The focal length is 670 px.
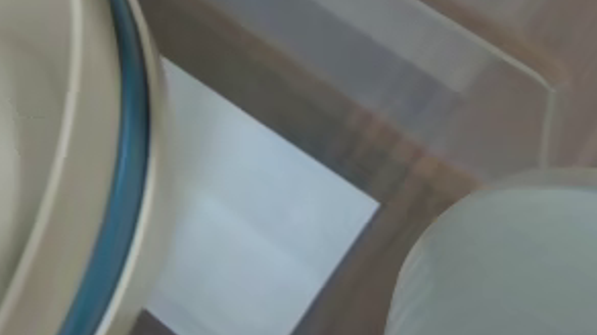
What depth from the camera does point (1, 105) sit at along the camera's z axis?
0.725ft

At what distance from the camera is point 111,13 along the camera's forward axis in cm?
16.3

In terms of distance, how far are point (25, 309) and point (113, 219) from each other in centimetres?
2.7

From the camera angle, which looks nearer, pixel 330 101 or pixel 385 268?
pixel 385 268

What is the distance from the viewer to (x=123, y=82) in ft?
0.523

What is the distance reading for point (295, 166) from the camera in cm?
21.9

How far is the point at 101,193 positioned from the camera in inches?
5.94

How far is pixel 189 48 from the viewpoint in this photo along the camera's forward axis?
0.807 ft

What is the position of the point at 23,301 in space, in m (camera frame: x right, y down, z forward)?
(-0.054, 0.027, 0.138)

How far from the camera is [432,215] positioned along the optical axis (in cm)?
20.5

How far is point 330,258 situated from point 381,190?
2.7cm

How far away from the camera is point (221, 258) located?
21.8cm

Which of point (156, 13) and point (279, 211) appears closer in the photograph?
point (279, 211)

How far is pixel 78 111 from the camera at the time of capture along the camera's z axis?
0.479 feet

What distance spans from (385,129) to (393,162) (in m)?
0.012

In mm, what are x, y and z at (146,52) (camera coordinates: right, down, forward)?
(-38, -29, 174)

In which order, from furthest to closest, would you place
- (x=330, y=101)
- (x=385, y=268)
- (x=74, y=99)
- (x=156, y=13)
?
(x=156, y=13)
(x=330, y=101)
(x=385, y=268)
(x=74, y=99)

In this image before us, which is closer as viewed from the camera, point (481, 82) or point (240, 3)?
point (481, 82)

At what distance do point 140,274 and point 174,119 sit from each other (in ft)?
0.254

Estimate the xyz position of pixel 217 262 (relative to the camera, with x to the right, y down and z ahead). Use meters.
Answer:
(-0.026, 0.031, 0.218)

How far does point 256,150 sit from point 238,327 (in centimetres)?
5.8

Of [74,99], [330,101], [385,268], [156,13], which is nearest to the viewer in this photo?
[74,99]

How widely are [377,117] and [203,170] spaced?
61mm
